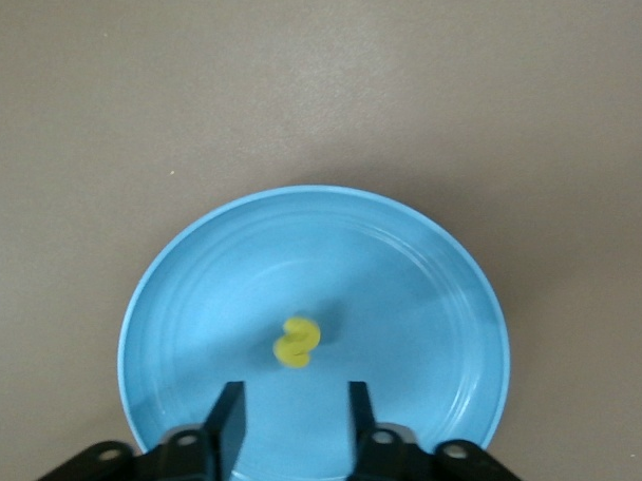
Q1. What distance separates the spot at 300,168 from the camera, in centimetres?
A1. 20.9 cm

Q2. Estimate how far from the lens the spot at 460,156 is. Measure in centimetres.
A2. 20.9 cm

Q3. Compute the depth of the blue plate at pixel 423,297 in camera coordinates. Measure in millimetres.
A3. 214 mm

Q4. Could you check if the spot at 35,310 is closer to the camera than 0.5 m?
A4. yes

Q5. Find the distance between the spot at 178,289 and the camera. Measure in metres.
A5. 0.206 m

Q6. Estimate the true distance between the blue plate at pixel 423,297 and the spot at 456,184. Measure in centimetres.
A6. 6.2 cm

